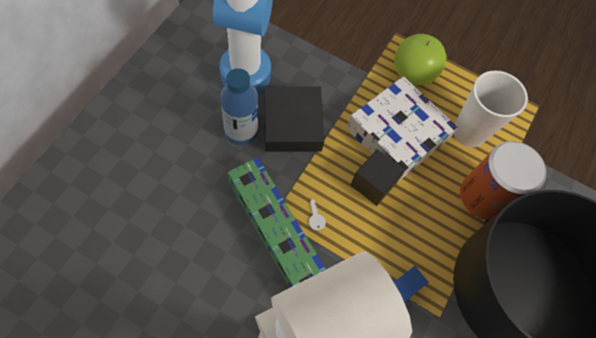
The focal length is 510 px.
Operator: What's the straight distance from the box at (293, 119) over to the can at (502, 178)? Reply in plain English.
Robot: Going straight from the box at (293, 119) to the can at (502, 178) covers 294 mm.
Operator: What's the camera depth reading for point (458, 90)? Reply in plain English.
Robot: From where the picture was taken, point (458, 90) is about 824 mm away.
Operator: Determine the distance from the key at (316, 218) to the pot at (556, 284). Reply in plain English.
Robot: The key at (316, 218) and the pot at (556, 284) are 339 mm apart.
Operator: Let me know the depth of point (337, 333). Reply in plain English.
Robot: The depth of point (337, 333) is 248 mm.
